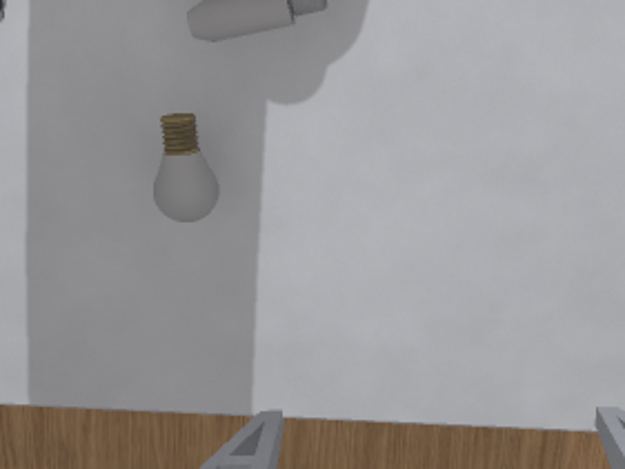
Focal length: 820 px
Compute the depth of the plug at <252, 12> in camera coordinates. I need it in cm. Approximately 30.4cm
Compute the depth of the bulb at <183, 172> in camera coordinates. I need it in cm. Approximately 31.9cm
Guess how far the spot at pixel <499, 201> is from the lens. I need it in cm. Approximately 33.7cm
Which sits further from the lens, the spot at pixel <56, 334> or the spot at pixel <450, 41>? The spot at pixel <56, 334>
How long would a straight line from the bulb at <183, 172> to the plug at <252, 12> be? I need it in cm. Approximately 6.6cm
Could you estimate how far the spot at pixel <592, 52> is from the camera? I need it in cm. Approximately 31.5cm
